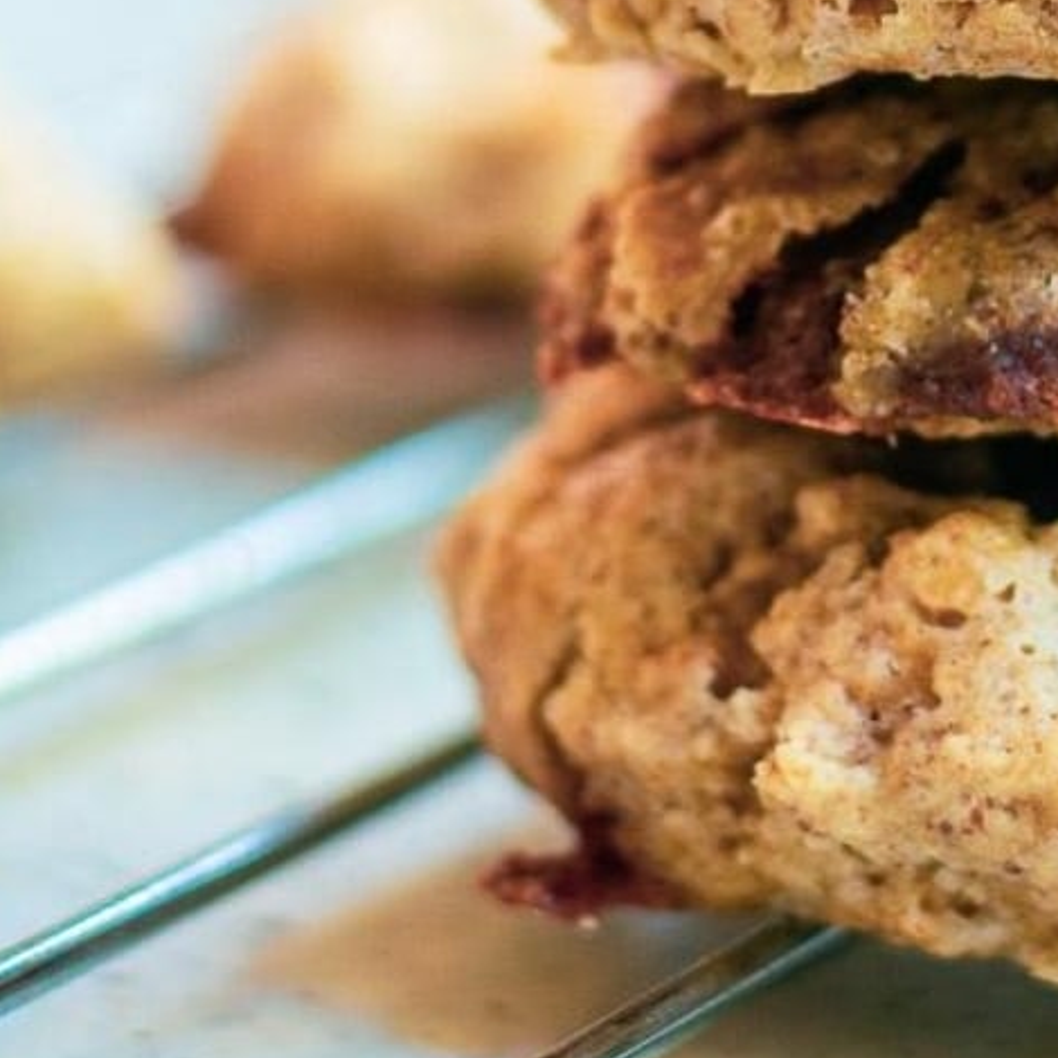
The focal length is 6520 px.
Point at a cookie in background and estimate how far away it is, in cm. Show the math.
Position in the image: (410, 133)
Opposite edges: (185, 244), (617, 61)
Apparent size = sqrt((617 - 185)**2 + (244 - 61)**2) = 469 px
Real size ~ 3.0 cm
Depth = focal length * real size / apparent size = 6520 * 3.0 / 469 = 41.7 cm
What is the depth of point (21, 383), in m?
0.392
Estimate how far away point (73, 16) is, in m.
0.489
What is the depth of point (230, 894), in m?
0.328
